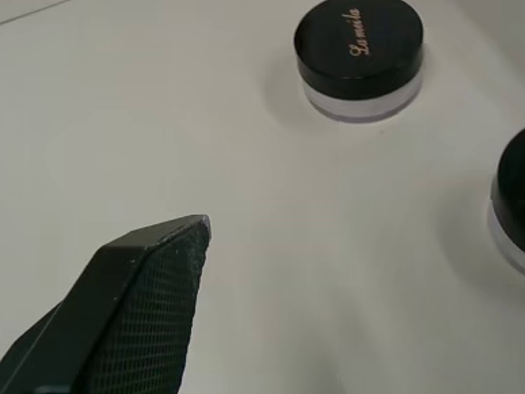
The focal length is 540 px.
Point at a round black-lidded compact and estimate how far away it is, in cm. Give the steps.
Pixel: (358, 42)
Endpoints: (297, 57), (421, 57)
Span in pixels = 421 - 297 = 124 px
True span: about 4.8 cm
Distance = focal length * true span / span in pixels = 540 * 4.8 / 124 = 20.9 cm
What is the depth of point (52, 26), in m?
0.289
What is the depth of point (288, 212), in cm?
20.1
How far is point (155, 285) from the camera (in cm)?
7.5
